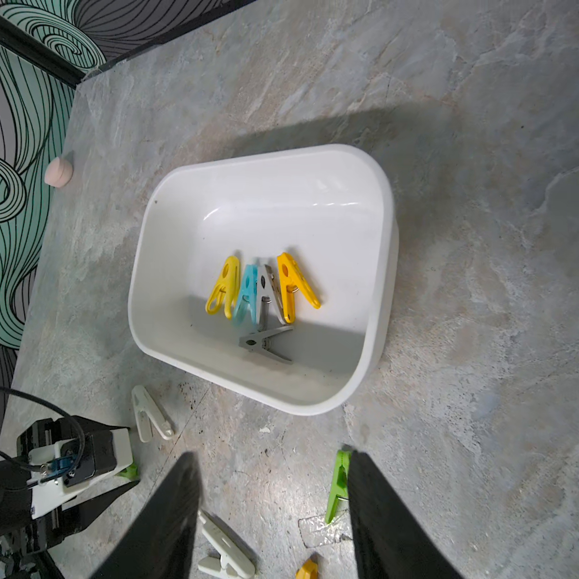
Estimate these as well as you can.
The TCP must translate sideways to align with the green clothespin @ (337, 489), by 5.0 cm right.
Measured along the approach axis, the fingertips are short of the green clothespin @ (337, 489) by 8.7 cm.
In the end effector's frame, the green clothespin @ (337, 489)'s up/down displacement from the approach line is 14.0 cm down.
